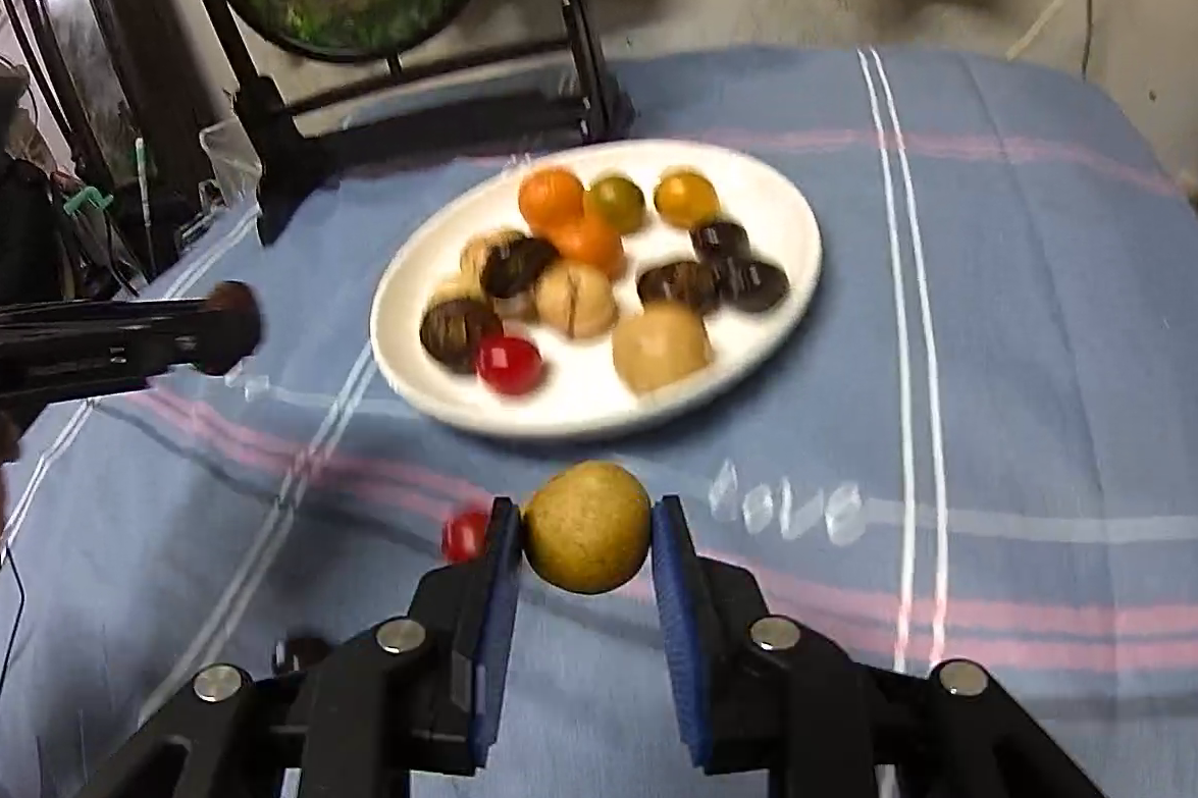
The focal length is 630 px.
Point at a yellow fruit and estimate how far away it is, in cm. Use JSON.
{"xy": [589, 513], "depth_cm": 11.7}
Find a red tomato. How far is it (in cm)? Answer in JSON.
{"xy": [510, 366], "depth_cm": 30.1}
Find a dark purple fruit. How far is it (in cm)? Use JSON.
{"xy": [686, 283], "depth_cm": 31.5}
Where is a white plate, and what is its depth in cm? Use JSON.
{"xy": [578, 397], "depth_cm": 30.6}
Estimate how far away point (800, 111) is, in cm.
44.6
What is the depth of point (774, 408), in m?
0.276
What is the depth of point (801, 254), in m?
0.306
